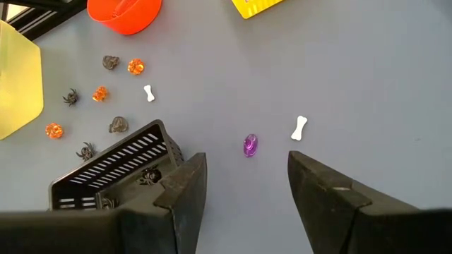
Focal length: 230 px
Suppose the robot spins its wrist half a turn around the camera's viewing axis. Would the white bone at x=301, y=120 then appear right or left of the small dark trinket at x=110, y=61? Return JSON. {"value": "left"}
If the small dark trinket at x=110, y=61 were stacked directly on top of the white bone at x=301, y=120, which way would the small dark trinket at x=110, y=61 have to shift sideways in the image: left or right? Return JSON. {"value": "right"}
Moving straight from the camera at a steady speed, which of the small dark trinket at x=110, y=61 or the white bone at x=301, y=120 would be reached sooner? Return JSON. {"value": "the white bone"}
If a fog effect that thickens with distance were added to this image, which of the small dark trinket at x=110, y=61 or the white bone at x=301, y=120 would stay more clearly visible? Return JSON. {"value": "the white bone"}
